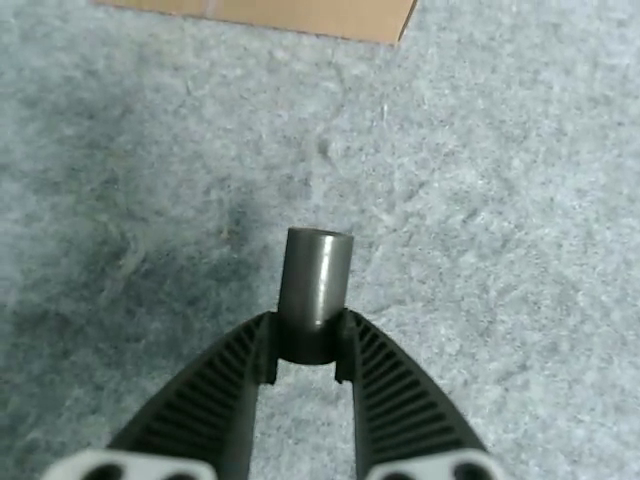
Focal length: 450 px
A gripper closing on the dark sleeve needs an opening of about 19 mm.
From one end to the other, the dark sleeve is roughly 37 mm.
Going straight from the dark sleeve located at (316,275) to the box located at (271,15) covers 147 mm.
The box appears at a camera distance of 212 mm.
